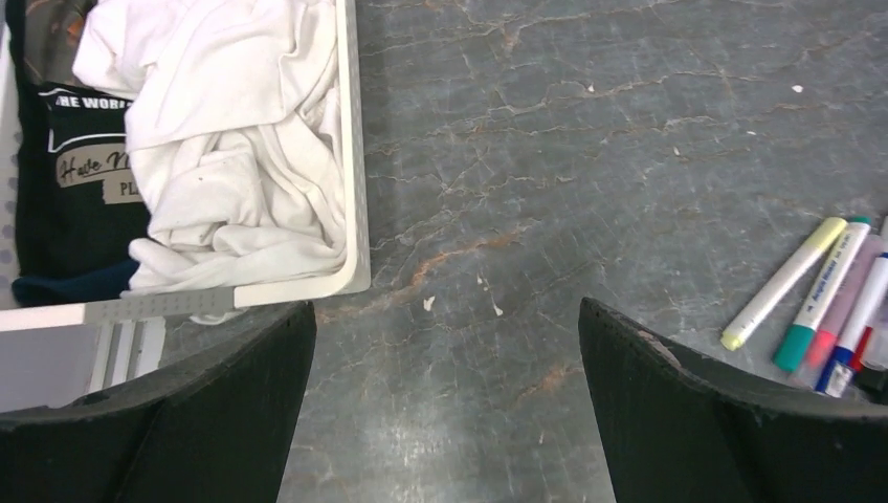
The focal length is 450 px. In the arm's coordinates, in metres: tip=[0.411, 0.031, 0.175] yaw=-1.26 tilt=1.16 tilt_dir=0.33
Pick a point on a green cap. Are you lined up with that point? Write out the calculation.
Green cap: at (800, 334)
Going straight down, the gripper lands at: (458, 346)
Gap right in the image ≈ 0.223 m
Gap up in the image ≈ 0.004 m
Image right, in the arm's axes = (cos(yaw), sin(yaw)) = (cos(-1.26), sin(-1.26)) = (0.306, -0.952)
Image up, in the arm's axes = (-sin(yaw), cos(yaw)) = (0.952, 0.306)
Move = gap right * image right + gap up * image up = 0.223 * (0.306, -0.952) + 0.004 * (0.952, 0.306) = (0.072, -0.211) m
Goal = tip + move = (0.411, 0.031) + (0.072, -0.211) = (0.483, -0.180) m
Distance to move = sqrt(0.072^2 + (-0.211)^2) = 0.223 m
Lined up (within 0.02 m)? 0.223 >= 0.02, so no
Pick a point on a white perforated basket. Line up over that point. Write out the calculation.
White perforated basket: at (214, 301)
Going straight down, the gripper lands at: (458, 346)
Gap right in the image ≈ -0.123 m
Gap up in the image ≈ 0.017 m
Image right, in the arm's axes = (cos(yaw), sin(yaw)) = (cos(-1.26), sin(-1.26)) = (0.306, -0.952)
Image up, in the arm's axes = (-sin(yaw), cos(yaw)) = (0.952, 0.306)
Move = gap right * image right + gap up * image up = -0.123 * (0.306, -0.952) + 0.017 * (0.952, 0.306) = (-0.021, 0.122) m
Goal = tip + move = (0.411, 0.031) + (-0.021, 0.122) = (0.390, 0.153) m
Distance to move = sqrt((-0.021)^2 + 0.122^2) = 0.124 m
Lined up before the move (within 0.02 m)? 0.124 >= 0.02, so no
